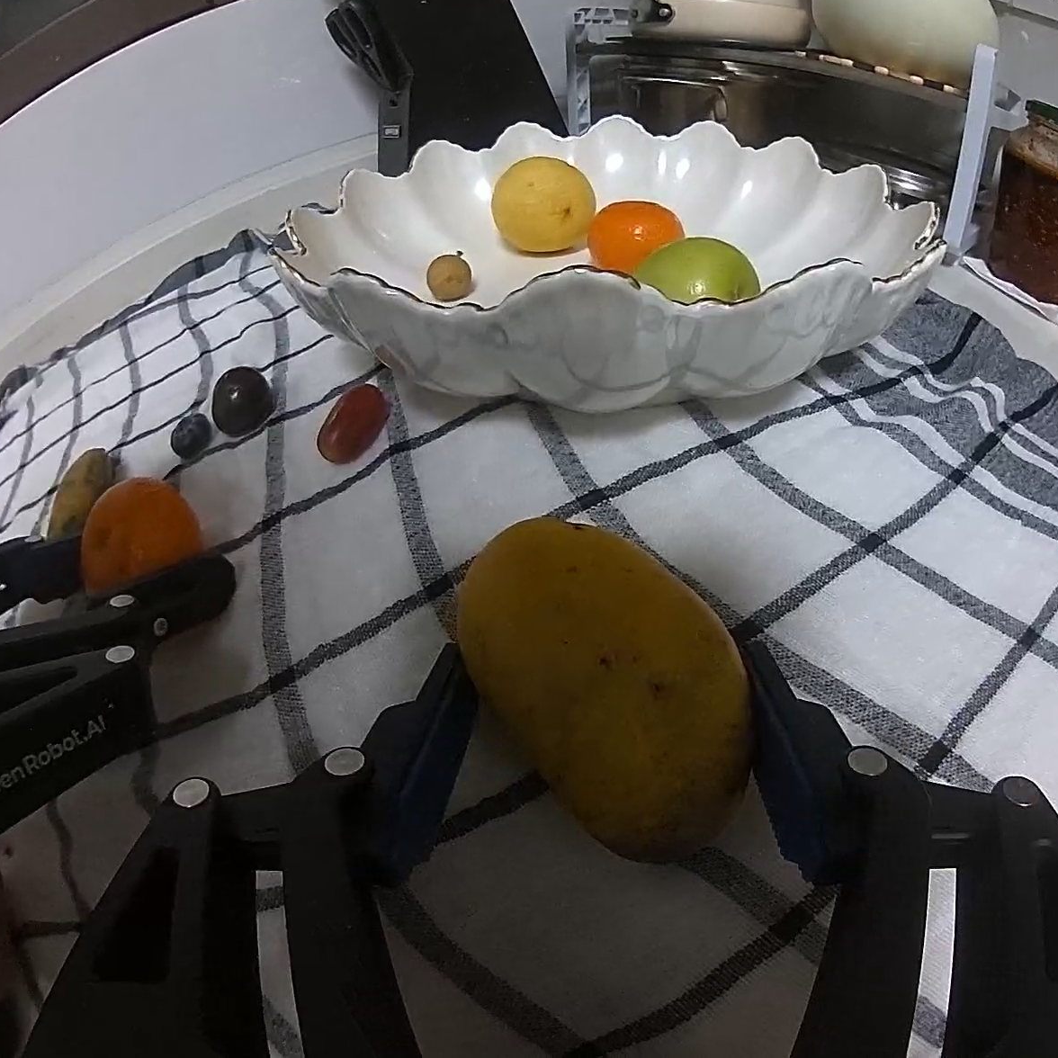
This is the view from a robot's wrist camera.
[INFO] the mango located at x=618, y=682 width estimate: 45 millimeters.
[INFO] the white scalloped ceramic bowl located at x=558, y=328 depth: 127 millimeters.
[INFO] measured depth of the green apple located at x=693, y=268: 171 millimeters.
